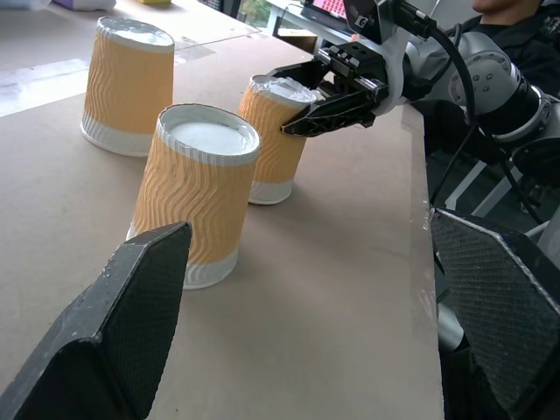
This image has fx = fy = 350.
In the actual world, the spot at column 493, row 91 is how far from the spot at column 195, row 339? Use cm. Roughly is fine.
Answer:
33 centimeters
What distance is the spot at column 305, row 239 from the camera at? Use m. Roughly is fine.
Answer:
0.27 meters
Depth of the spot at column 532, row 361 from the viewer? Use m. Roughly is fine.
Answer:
0.06 meters
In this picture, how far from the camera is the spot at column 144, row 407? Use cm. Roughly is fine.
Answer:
7 centimeters
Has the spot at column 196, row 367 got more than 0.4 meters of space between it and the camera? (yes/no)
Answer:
no
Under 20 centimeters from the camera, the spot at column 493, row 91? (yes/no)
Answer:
no
